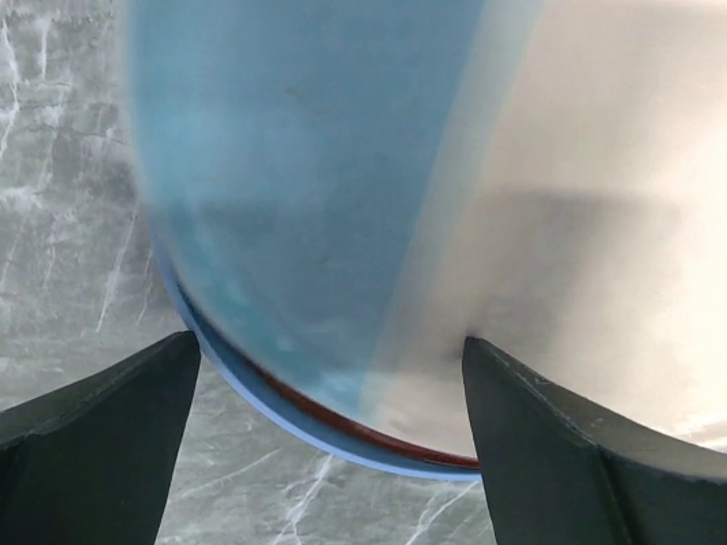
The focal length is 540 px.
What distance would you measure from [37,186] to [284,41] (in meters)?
0.09

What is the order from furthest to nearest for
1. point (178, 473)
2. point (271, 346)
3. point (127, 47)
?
point (178, 473), point (271, 346), point (127, 47)

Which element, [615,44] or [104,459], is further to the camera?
[615,44]

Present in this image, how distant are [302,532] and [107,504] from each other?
0.16 m

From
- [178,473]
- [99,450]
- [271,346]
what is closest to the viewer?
[99,450]

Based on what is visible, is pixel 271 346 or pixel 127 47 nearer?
pixel 127 47

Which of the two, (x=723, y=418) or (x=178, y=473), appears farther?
(x=178, y=473)

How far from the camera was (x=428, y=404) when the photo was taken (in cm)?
16.8

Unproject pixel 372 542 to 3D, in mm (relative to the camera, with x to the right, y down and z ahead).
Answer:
(4, 126, 246)

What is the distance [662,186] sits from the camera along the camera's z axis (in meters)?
0.15

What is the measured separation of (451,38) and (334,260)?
0.06 metres

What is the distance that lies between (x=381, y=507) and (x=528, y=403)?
0.527 feet

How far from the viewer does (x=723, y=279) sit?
158 millimetres

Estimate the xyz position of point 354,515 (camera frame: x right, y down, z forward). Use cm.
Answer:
(-0.4, 10.9, 23.5)

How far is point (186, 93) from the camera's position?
5.19 inches

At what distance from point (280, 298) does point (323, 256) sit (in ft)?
0.06

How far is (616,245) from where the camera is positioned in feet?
0.50

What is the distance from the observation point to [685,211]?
0.497 ft

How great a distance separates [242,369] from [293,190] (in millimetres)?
57

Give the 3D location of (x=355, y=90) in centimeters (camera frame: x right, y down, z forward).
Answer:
(-0.2, -4.5, 13.5)

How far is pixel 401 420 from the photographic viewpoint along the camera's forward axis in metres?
0.17

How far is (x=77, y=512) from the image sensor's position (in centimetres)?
8.4

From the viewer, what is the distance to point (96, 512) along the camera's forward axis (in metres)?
0.09
